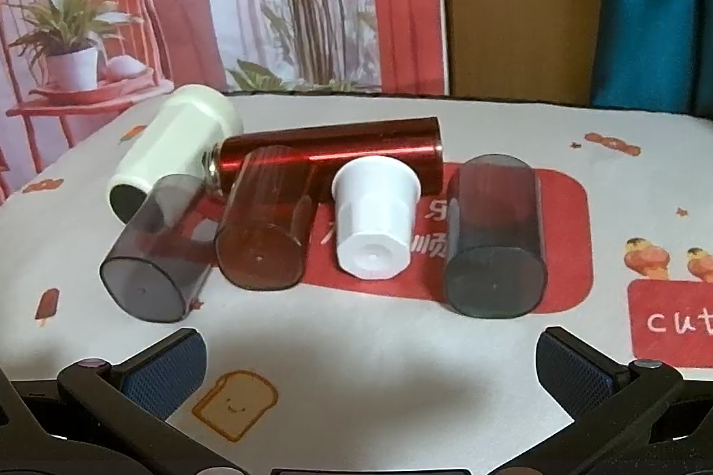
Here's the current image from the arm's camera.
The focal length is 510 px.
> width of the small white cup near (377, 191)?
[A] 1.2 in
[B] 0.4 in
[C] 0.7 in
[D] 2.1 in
[D]
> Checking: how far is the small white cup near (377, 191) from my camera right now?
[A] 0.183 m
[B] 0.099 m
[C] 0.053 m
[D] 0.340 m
[D]
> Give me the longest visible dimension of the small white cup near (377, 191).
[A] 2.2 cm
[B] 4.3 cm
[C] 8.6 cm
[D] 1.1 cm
[C]
